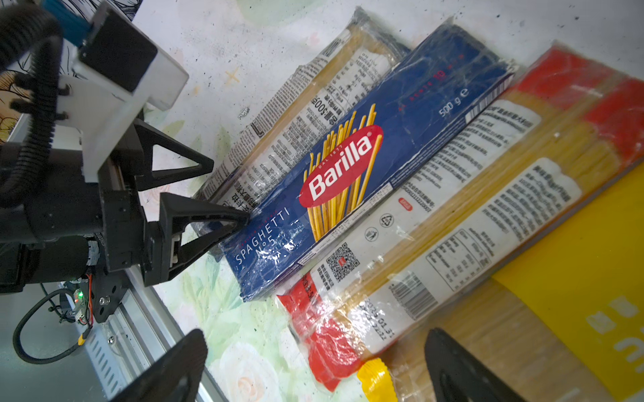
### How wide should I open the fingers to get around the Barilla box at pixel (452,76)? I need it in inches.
2.8 in

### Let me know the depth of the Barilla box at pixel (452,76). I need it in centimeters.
16.3 cm

